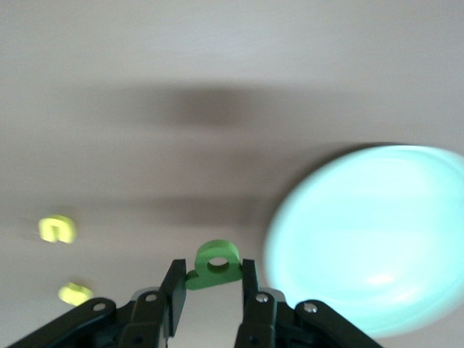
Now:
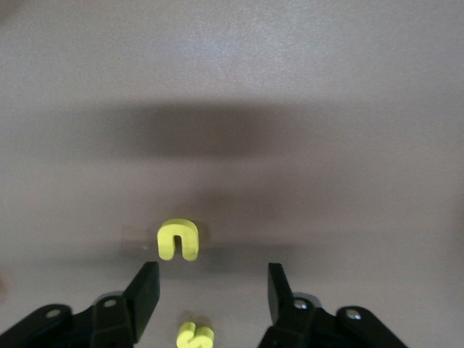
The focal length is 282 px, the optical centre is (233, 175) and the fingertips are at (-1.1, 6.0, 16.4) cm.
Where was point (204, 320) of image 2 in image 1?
[81, 281]
